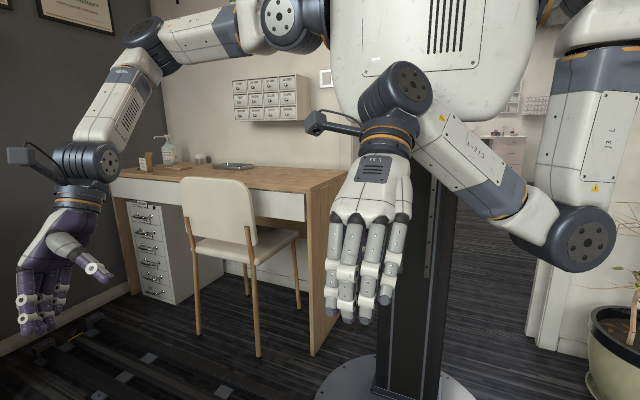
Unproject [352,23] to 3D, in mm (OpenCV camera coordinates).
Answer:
(49, -266, 446)

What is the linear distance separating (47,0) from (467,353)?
8.038 ft

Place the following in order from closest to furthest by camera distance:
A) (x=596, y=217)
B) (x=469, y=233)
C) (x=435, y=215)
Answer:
(x=596, y=217) → (x=435, y=215) → (x=469, y=233)

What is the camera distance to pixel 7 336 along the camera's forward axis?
132.8cm

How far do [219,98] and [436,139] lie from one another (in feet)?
5.403

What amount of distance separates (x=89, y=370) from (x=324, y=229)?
109.2 cm

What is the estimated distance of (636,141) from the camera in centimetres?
103.9

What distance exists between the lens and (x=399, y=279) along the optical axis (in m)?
0.711

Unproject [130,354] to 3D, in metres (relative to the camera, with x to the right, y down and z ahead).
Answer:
(-0.841, 0.686, 1.312)

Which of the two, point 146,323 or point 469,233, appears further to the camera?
point 469,233

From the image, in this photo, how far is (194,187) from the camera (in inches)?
47.38

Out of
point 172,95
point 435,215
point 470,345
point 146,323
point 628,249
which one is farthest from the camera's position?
point 172,95

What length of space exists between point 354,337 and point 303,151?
963mm

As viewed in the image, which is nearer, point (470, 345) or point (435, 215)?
point (435, 215)

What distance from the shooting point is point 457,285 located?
72.02 inches

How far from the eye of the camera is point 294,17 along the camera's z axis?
48.3 cm

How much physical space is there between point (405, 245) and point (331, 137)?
932mm

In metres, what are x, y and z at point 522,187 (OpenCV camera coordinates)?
(0.266, -0.016, 0.388)

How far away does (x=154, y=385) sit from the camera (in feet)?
3.730

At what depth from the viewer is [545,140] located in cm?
42.6

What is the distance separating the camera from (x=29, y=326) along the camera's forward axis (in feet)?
1.337

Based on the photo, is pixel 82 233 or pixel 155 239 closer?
pixel 82 233

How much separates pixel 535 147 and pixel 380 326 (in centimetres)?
540.6
